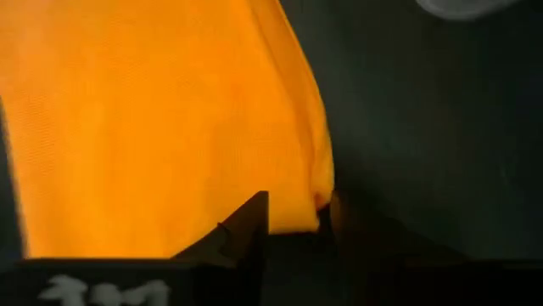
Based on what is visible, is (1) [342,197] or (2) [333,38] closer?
(1) [342,197]

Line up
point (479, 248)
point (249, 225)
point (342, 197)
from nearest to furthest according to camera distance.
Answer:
point (249, 225) < point (342, 197) < point (479, 248)

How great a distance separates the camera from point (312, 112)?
14.4 cm

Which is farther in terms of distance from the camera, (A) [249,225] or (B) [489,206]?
(B) [489,206]

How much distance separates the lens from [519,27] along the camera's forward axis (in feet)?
0.43

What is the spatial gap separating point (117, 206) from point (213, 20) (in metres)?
0.12

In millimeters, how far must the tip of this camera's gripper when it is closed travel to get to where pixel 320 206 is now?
34

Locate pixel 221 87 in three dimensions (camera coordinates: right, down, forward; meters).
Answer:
(-0.027, -0.036, 0.148)

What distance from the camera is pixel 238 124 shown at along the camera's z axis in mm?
145

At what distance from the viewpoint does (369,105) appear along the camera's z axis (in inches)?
5.67

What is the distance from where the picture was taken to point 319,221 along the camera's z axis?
0.14 meters

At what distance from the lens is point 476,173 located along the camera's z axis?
5.18 inches

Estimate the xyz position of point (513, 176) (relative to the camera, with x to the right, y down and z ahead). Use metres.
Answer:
(0.112, 0.010, 0.127)

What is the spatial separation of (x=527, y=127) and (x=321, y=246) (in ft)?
0.37

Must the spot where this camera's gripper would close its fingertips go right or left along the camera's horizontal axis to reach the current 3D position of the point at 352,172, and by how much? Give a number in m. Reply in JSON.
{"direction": "right", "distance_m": 0.031}

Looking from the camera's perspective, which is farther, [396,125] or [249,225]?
[396,125]

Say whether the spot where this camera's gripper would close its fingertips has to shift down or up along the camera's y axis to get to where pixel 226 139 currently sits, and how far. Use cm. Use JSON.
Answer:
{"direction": "up", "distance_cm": 2.7}

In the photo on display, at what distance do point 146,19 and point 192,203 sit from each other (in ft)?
0.35

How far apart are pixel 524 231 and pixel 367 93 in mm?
96

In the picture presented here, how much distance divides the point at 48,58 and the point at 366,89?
0.19m

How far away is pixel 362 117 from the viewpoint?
0.474ft

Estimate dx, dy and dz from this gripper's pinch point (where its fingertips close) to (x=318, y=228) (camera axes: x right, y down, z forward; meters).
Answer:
(0.013, 0.019, 0.031)

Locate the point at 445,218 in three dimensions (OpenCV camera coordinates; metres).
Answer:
(0.085, 0.031, 0.133)

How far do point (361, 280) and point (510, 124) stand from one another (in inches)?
4.44

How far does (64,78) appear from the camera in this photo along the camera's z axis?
161 millimetres

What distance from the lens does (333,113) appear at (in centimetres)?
14.8

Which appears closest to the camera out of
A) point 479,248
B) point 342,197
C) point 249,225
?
point 249,225
